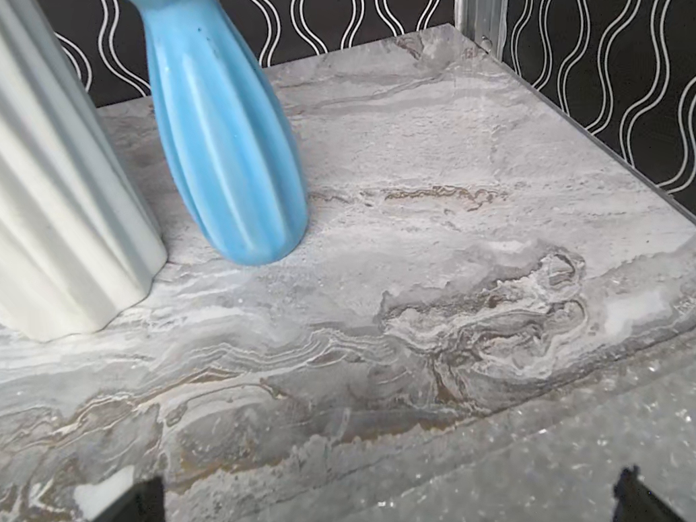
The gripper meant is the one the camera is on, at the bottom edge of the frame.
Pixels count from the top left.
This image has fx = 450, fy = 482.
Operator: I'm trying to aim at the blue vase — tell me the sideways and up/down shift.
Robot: 73 mm left; 50 mm up
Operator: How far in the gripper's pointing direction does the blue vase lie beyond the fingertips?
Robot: 120 mm
